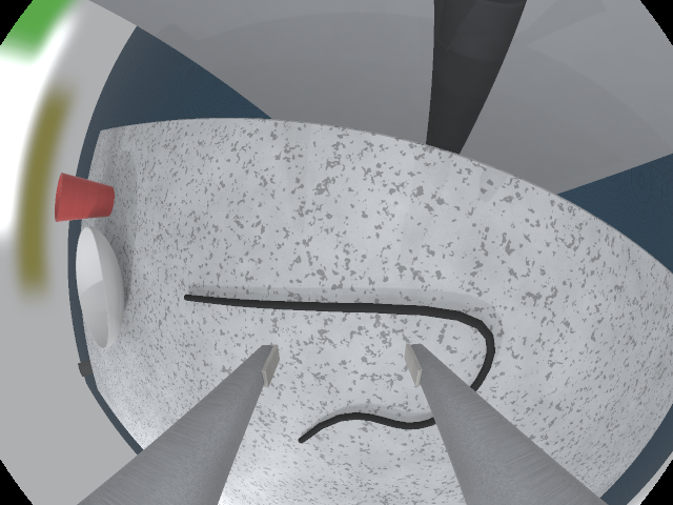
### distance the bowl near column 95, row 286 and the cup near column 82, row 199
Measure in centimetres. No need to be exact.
16 cm

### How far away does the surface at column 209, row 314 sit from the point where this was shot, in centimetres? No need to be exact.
20 cm

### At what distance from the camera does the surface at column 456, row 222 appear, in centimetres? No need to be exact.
14 cm

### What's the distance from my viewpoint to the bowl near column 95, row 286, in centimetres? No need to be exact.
27 cm

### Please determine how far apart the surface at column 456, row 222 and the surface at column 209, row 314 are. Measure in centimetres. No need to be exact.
21 cm

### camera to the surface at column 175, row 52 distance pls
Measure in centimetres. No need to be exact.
134 cm

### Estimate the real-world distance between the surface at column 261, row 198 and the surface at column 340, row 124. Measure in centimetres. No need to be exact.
73 cm

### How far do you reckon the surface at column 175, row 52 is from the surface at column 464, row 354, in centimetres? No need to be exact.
270 cm

